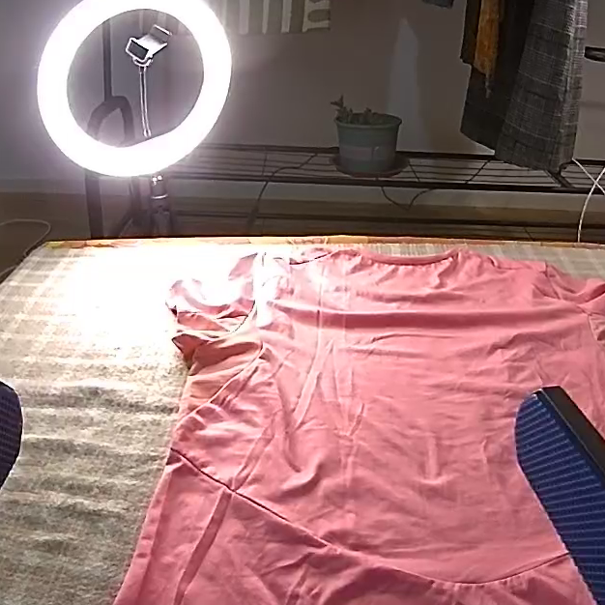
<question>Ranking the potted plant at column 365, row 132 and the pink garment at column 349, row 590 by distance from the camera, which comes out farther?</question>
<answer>Farther: the potted plant</answer>
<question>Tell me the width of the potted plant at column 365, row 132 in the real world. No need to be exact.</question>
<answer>13 centimeters, roughly.</answer>
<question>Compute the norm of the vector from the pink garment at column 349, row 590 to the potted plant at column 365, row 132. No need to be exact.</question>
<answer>Around 107 centimeters, point to point.</answer>
